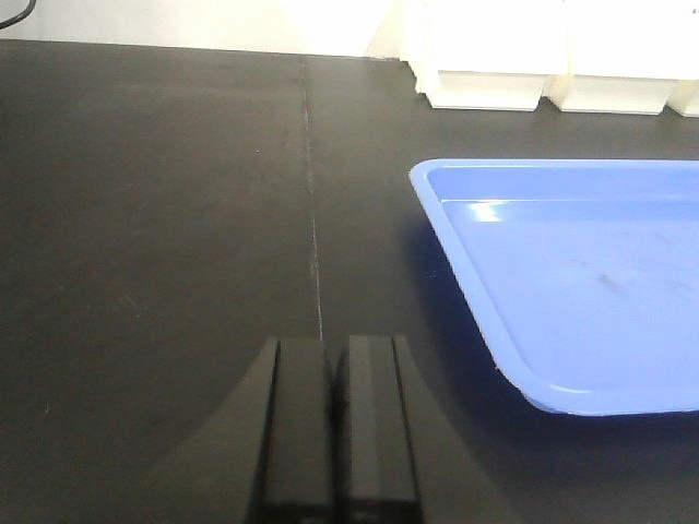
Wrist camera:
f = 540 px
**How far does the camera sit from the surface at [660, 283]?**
The depth of the surface at [660, 283] is 0.379 meters.

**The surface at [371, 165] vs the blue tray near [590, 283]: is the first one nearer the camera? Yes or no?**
no

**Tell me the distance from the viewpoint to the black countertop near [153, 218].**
Along the camera's viewing axis, the black countertop near [153, 218] is 0.412 meters out.

